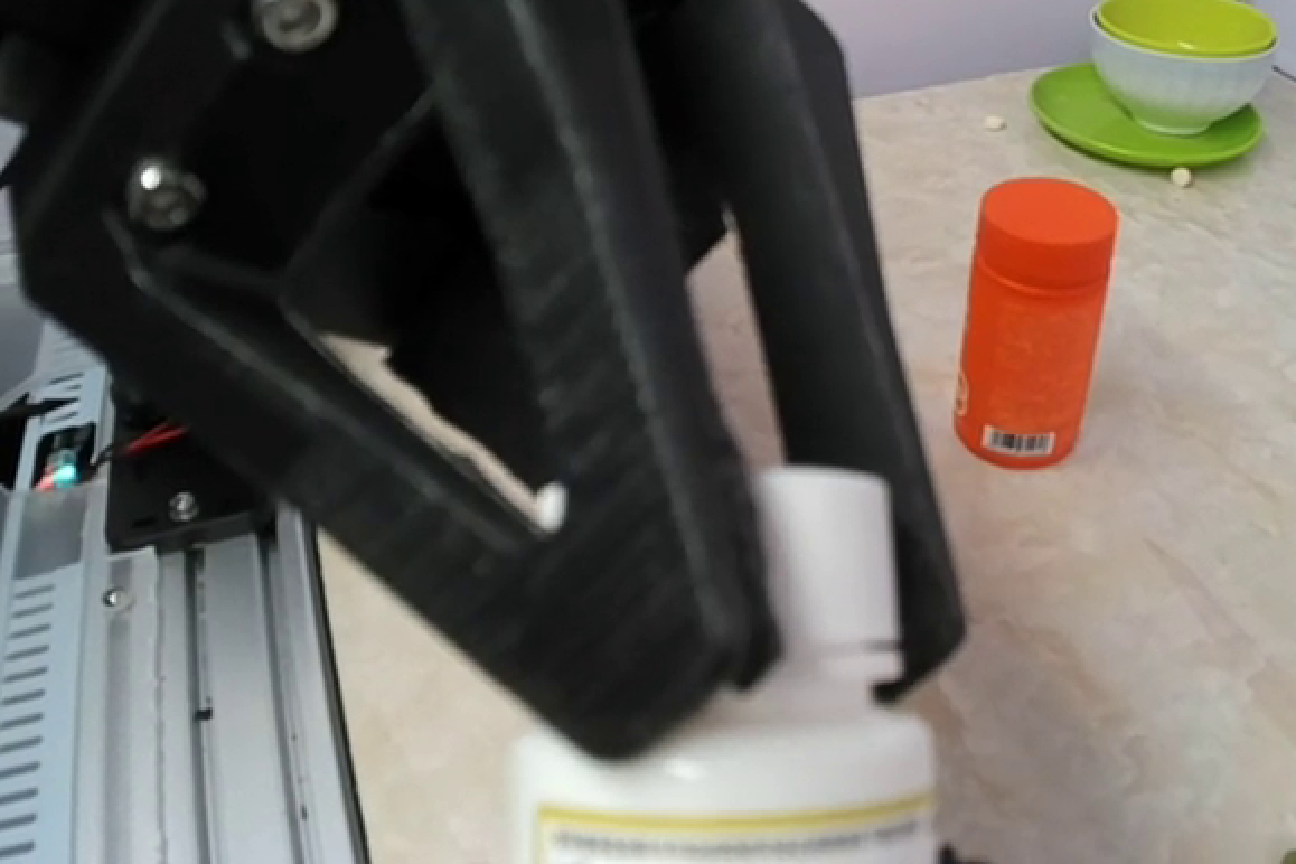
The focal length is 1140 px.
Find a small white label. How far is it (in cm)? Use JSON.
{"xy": [891, 831], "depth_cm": 7.4}
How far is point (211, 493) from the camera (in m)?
0.436
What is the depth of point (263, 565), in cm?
41.8
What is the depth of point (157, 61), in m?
0.090
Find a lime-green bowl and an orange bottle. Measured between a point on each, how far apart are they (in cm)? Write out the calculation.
Lime-green bowl: at (1176, 23), depth ≈ 71.5 cm
Orange bottle: at (1046, 227), depth ≈ 39.9 cm
Offset in the image plane ≈ 25.4 cm
Depth offset = 71.5 - 39.9 = 31.6 cm
Distance = √(offset in the image plane² + depth offset²) = √(25.4² + 31.6²) = 40.5 cm
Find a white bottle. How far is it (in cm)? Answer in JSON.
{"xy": [793, 773], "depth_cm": 7.1}
